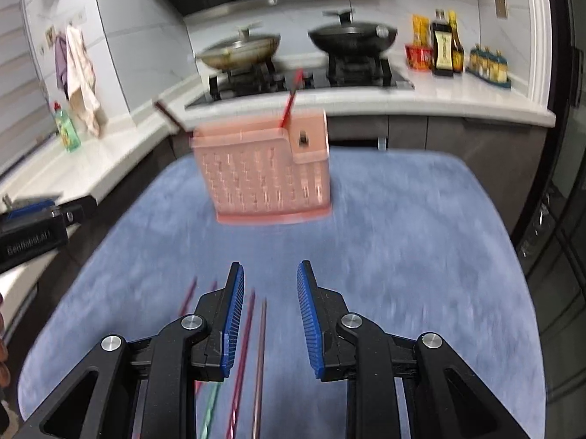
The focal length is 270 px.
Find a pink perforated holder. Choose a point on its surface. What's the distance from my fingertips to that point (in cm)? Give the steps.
Where the fingertips would meet: pixel (272, 279), depth ≈ 12.9 cm
Pink perforated holder: pixel (262, 175), depth ≈ 36.0 cm
Forward = object depth - fingertip depth = 36.0 - 12.9 = 23.1 cm
Right of the fingertips ≈ -1.1 cm
Down from the fingertips ≈ -7.7 cm
Straight-line distance = sqrt(forward^2 + right^2 + down^2) = sqrt(23.1^2 + (-1.1)^2 + (-7.7)^2) = 24.4 cm
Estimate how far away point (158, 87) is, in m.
0.939
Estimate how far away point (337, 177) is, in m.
0.479
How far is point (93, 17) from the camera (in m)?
0.575
